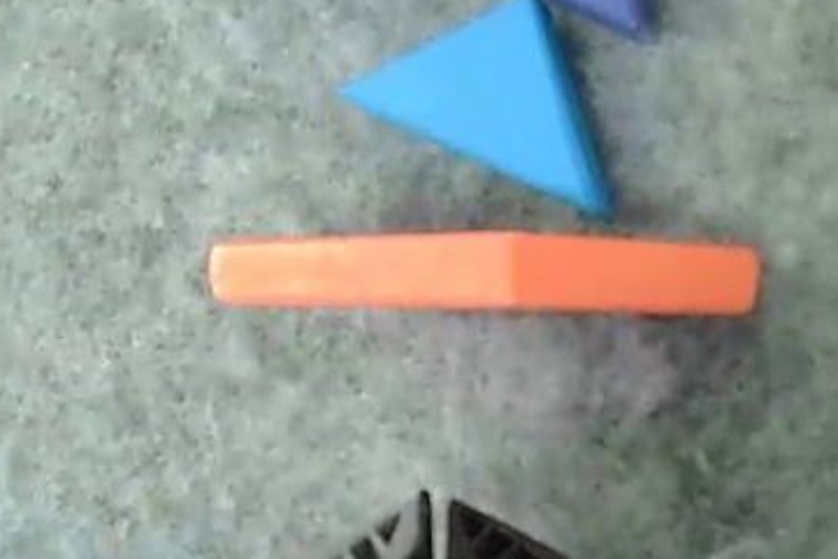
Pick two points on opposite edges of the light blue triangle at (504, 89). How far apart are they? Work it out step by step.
Physical span: about 2.6 cm
Edges: (473, 156), (543, 5)
Span in the image = sqrt((543 - 473)^2 + (156 - 5)^2) = 166 px
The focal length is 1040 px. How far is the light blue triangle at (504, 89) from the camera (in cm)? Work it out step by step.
Distance from the camera = focal length * physical span / span in the image = 1040 * 2.6 / 166 = 16.3 cm
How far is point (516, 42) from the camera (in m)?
0.16
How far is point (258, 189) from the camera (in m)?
0.19
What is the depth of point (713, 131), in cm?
16.1
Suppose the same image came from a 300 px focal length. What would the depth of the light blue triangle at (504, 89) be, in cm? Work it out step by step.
Distance from the camera = focal length * physical span / span in the image = 300 * 2.6 / 166 = 4.7 cm
